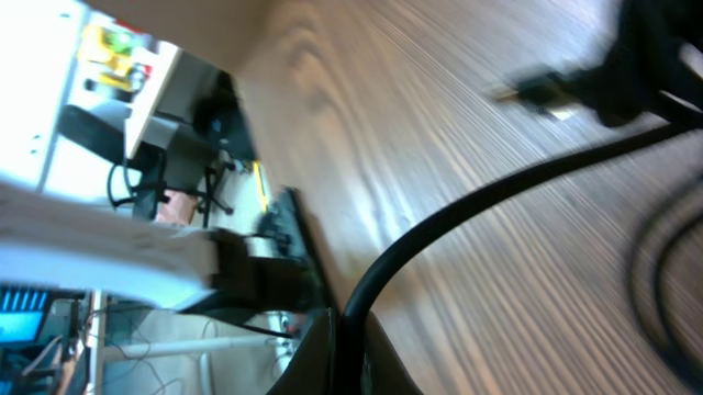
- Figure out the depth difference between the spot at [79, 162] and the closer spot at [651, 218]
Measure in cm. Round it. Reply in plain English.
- The depth offset of the spot at [79, 162] relative to the spot at [651, 218] is 232cm.
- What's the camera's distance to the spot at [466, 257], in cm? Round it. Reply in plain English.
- The picture puts the spot at [466, 257] at a depth of 31cm.
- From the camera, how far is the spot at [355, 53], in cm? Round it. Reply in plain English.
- The camera is separated from the spot at [355, 53] by 48cm.
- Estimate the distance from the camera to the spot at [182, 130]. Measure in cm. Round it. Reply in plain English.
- The spot at [182, 130] is at a depth of 232cm.
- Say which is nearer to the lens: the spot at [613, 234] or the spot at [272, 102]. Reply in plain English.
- In this photo, of the spot at [613, 234] and the spot at [272, 102], the one closer to the camera is the spot at [613, 234].
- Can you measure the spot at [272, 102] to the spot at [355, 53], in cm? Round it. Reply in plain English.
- The Euclidean distance from the spot at [272, 102] to the spot at [355, 53] measures 20cm.
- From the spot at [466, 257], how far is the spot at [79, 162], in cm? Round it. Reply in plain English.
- The distance separating the spot at [466, 257] and the spot at [79, 162] is roughly 304cm.
